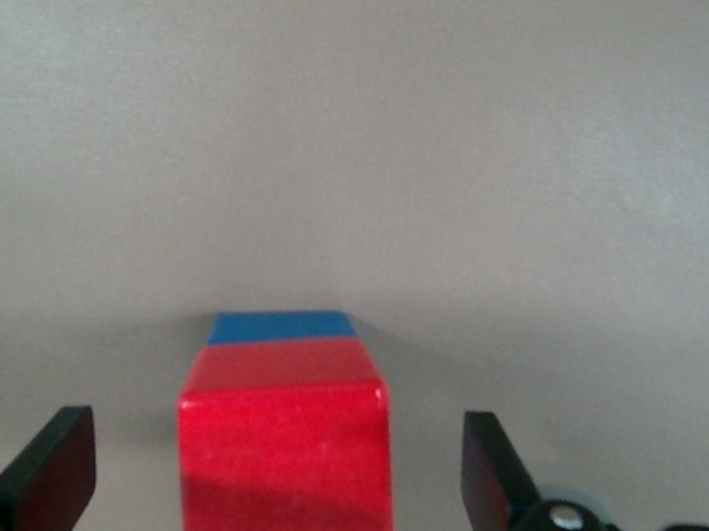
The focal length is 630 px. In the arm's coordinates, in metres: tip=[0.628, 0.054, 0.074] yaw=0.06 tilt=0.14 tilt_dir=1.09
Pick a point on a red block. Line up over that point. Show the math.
Red block: pixel (287, 471)
Where the gripper would land: (285, 426)
Offset right in the image ~ 0.001 m
Offset up in the image ~ -0.006 m
Image right, in the arm's axes = (cos(yaw), sin(yaw)) = (cos(0.06), sin(0.06)) = (0.998, 0.060)
Image up, in the arm's axes = (-sin(yaw), cos(yaw)) = (-0.060, 0.998)
Move = offset right * image right + offset up * image up = 0.001 * (0.998, 0.060) + (-0.006) * (-0.060, 0.998) = (0.001, -0.006) m
Target = tip + move = (0.628, 0.054) + (0.001, -0.006) = (0.629, 0.048) m
Distance to move = sqrt(0.001**2 + (-0.006)**2) = 0.006 m
Lined up already (within 0.02 m)? 0.006 < 0.02, so yes
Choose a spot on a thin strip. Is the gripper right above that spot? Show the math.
Thin strip: pixel (280, 327)
Where the gripper would land: (285, 426)
Offset right in the image ~ 0.000 m
Offset up in the image ~ 0.016 m
Image right, in the arm's axes = (cos(yaw), sin(yaw)) = (cos(0.06), sin(0.06)) = (0.998, 0.060)
Image up, in the arm's axes = (-sin(yaw), cos(yaw)) = (-0.060, 0.998)
Move = offset right * image right + offset up * image up = 0.000 * (0.998, 0.060) + 0.016 * (-0.060, 0.998) = (-0.001, 0.016) m
Target = tip + move = (0.628, 0.054) + (-0.001, 0.016) = (0.627, 0.070) m
Distance to move = sqrt((-0.001)**2 + 0.016**2) = 0.016 m
Lined up (within 0.02 m)? 0.016 < 0.02, so yes
